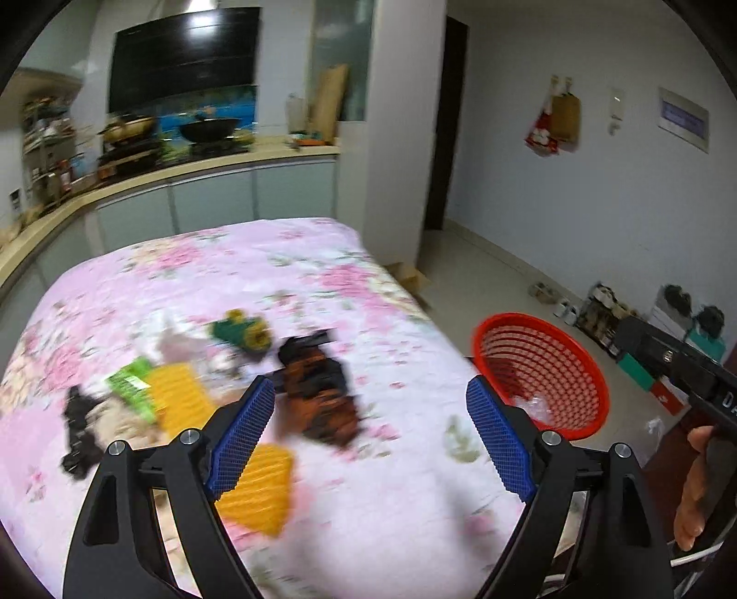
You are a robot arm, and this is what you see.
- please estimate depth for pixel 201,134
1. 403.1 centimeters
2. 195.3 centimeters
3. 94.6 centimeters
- 3.
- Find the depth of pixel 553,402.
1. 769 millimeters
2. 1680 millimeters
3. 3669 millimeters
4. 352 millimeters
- 4.
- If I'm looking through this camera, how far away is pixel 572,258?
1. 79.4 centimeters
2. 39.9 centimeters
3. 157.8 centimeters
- 3.
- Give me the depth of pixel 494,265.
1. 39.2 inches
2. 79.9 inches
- 2.
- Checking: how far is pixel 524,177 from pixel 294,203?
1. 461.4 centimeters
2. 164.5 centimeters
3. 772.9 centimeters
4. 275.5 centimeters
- 2.
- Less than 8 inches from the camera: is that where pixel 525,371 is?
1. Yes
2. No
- 2.
